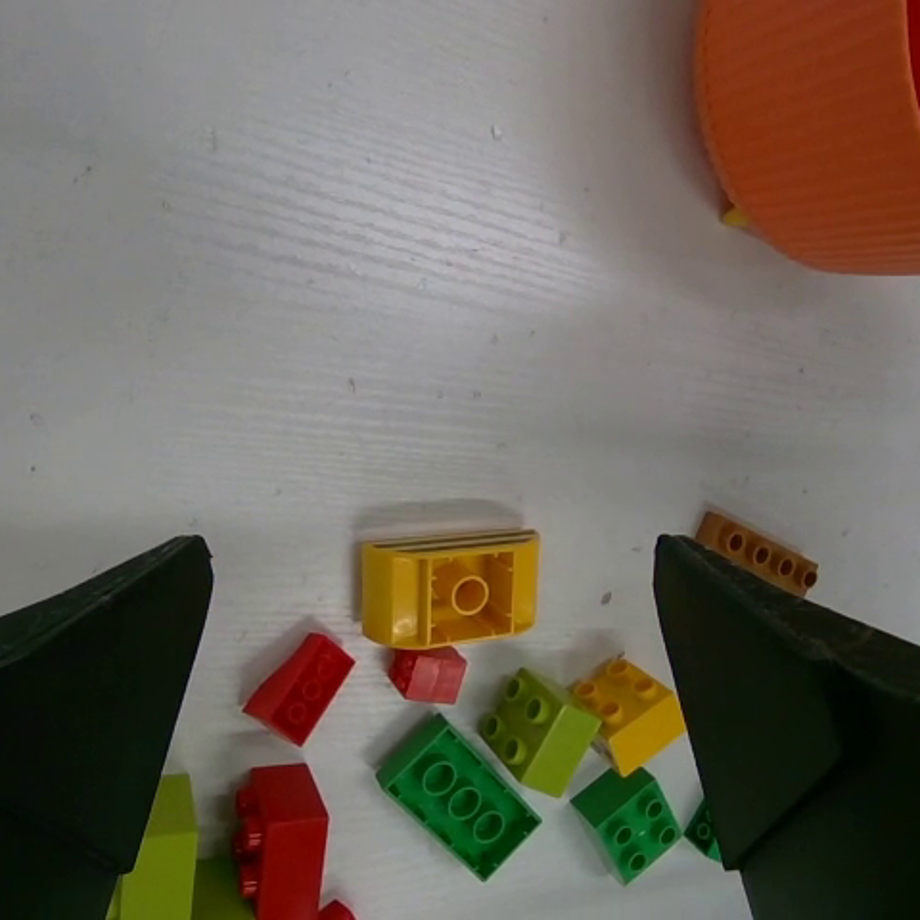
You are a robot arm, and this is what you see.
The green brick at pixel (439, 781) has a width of 3.1 centimetres.
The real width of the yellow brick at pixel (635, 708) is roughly 2.9 centimetres.
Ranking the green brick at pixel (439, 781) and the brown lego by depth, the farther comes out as the brown lego.
